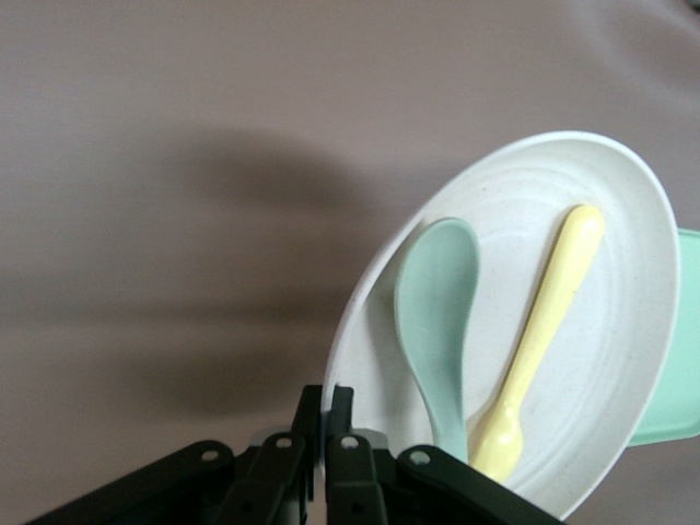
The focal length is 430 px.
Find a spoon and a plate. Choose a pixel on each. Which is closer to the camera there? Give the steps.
Spoon: pixel (439, 272), depth ≈ 18.5 cm
Plate: pixel (592, 388), depth ≈ 23.3 cm
Comparison: 18.5 < 23.3
Closer to the camera: spoon
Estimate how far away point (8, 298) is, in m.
0.251
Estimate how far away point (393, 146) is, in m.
0.319
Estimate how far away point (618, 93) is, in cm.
38.9
